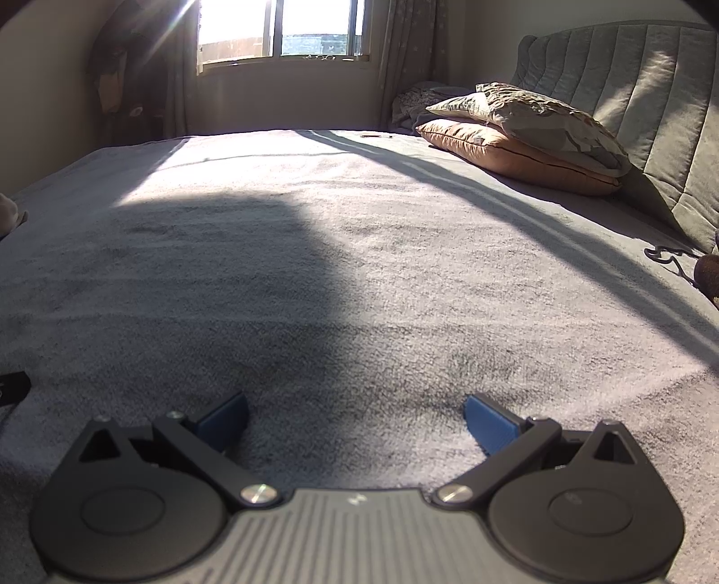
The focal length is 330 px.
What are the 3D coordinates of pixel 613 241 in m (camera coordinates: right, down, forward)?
(0.371, -0.109, 0.376)

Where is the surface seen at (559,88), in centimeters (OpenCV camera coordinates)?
(75.1, -85.1, 86.8)

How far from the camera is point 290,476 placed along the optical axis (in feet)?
0.376

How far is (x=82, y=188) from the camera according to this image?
1.854ft

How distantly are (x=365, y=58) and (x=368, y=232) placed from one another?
2.391 meters

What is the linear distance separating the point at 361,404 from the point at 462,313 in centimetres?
10.3

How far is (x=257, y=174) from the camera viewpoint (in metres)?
0.532

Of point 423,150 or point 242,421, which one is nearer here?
point 242,421

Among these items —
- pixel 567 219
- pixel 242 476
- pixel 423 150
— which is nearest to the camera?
pixel 242 476

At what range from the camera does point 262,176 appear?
51.1cm

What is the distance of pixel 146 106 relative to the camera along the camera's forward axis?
1.595 meters

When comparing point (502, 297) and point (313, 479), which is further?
point (502, 297)

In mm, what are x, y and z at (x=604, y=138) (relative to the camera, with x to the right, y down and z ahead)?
(592, -427, 558)

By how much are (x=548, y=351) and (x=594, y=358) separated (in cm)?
3.7

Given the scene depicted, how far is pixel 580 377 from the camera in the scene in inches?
6.44

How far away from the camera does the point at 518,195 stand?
527mm

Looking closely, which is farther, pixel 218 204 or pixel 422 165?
pixel 422 165

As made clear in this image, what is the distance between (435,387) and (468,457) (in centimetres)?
4.2

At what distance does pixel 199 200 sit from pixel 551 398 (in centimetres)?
44.6

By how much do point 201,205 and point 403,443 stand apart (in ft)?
1.268

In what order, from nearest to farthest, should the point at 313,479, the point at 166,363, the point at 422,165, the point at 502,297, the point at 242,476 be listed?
the point at 242,476, the point at 313,479, the point at 166,363, the point at 502,297, the point at 422,165

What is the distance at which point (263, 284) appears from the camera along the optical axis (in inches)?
9.12

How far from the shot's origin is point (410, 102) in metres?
1.795
